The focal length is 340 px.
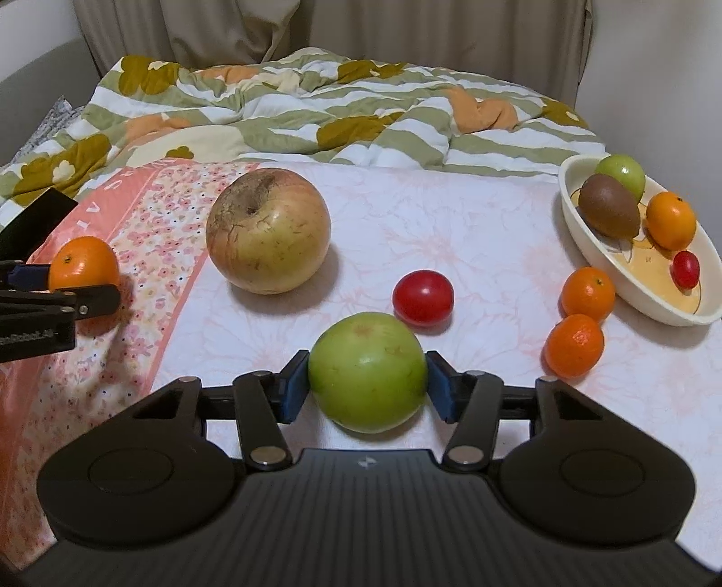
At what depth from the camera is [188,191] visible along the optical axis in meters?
0.265

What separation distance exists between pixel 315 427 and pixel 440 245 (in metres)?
0.142

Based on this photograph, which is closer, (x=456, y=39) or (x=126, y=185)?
(x=126, y=185)

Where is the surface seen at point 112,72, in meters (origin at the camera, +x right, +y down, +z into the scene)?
(-0.819, -0.671, 0.692)

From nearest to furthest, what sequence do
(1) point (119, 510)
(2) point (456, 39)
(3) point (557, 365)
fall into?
(1) point (119, 510)
(3) point (557, 365)
(2) point (456, 39)

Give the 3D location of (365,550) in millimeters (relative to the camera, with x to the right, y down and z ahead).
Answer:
(0, 38, 36)

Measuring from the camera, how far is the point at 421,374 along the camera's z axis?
0.120 metres

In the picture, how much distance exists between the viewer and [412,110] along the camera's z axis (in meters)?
0.672

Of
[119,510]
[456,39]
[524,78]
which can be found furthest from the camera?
[524,78]

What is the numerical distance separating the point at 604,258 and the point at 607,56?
115.9 cm

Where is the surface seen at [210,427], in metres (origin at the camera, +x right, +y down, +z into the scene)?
(-0.079, 0.074, 0.146)

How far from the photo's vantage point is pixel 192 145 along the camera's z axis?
0.611 metres

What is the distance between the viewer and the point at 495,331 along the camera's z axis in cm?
18.4

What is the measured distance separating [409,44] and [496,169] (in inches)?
32.89

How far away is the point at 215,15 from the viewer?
2.853 feet

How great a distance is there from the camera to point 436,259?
217mm

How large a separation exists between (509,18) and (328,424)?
1448mm

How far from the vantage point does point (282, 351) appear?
17.5cm

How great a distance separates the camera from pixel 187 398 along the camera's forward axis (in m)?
0.078

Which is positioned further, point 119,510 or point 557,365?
point 557,365

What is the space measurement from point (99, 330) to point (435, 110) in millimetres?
724

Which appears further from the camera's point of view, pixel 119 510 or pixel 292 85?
pixel 292 85

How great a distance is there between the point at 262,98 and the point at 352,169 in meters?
0.656
